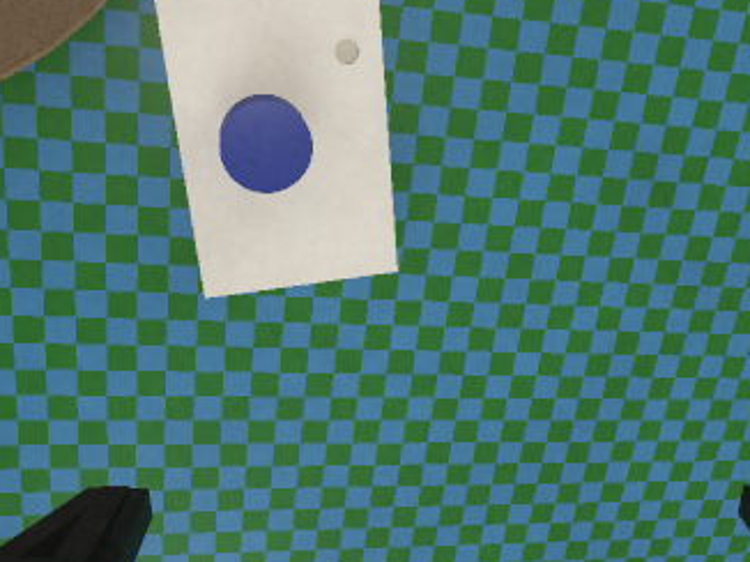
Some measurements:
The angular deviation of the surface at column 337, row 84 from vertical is 90°.
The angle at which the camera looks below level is 66°.
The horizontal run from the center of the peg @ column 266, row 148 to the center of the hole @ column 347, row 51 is 4 cm.
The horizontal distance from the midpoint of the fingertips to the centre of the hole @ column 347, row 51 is 4 cm.
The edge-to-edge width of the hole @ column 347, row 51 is 1 cm.
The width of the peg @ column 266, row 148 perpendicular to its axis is 3 cm.
